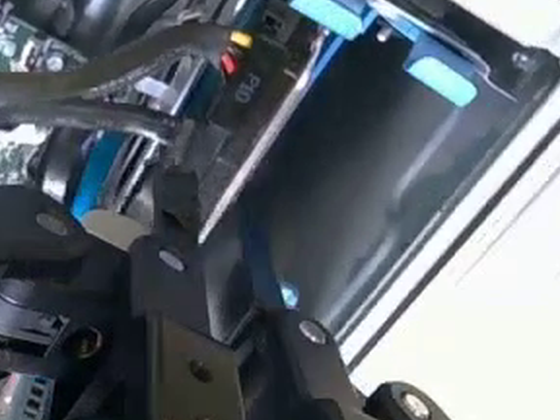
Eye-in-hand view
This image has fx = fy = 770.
Operator: Next: depth of pixel <475, 133> minus depth of pixel <300, 349>.
Robot: 9.3 cm
Operator: depth check: pixel <49, 261> vs pixel <535, 319>, which is farther
Robot: pixel <535, 319>
Operator: Can you tell how far pixel <242, 337> is from the camera?
Robot: 12.4 cm
Operator: Pixel <475, 133> and pixel <300, 349>: distance?
Robot: 11.2 cm
Operator: I'd like to know the distance between pixel <49, 261> and pixel <111, 156>.
Robot: 12.7 cm
Operator: Find the distance between pixel <457, 28> and pixel <535, 319>.
Robot: 26.9 cm
